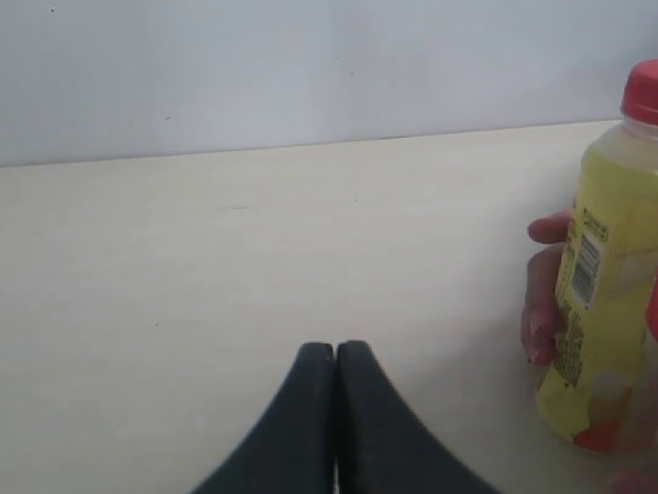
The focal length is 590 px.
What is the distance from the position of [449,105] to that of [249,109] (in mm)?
229

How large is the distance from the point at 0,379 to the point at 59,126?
13.78 inches

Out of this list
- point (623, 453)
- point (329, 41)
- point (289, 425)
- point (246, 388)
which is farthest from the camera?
point (329, 41)

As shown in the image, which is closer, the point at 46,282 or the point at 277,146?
the point at 46,282

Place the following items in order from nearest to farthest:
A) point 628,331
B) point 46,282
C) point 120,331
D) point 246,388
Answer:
point 628,331
point 246,388
point 120,331
point 46,282

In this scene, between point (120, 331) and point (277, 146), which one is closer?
point (120, 331)

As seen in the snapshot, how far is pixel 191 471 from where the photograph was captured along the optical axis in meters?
0.328

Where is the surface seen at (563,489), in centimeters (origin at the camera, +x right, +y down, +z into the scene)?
(12.0, 12.5, 31.5)

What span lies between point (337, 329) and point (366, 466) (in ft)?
1.127

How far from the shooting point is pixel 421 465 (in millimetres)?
76

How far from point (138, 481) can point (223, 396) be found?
6.7cm

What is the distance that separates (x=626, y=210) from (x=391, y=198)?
330mm

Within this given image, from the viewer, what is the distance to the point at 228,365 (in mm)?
392

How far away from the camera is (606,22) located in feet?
2.092

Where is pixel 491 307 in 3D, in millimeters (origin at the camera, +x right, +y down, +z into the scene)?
(118, 43, 433)

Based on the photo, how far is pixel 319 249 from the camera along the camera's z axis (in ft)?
1.644

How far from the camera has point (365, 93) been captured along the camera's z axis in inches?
26.00

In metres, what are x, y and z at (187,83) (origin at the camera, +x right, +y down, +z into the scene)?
(-0.152, -0.175, 0.634)

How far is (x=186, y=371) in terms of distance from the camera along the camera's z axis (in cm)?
39.0

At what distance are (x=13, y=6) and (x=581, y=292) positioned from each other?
0.571m

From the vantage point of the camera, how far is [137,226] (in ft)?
1.788

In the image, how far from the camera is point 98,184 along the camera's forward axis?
62.1cm

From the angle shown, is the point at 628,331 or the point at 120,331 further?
the point at 120,331
